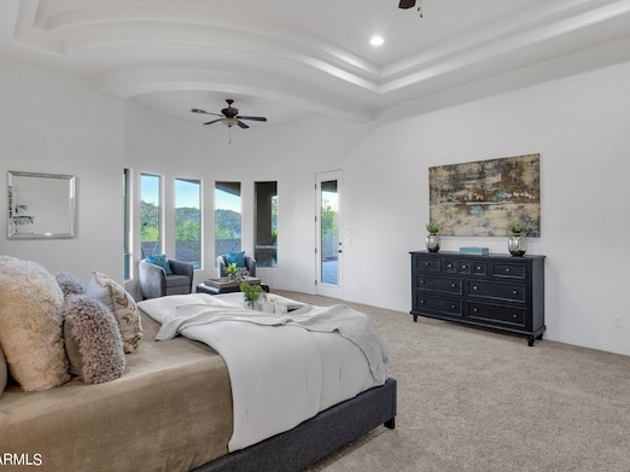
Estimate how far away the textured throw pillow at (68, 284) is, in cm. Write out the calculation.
Edge pixels: (56, 274), (85, 293)
True size: about 20.1 cm
Size in pixels = sqrt((85 - 56)^2 + (293 - 274)^2) = 35 px
Focal length: about 390 px
Distance = focal length * true size / size in pixels = 390 * 20.1 / 35 = 224.0 cm
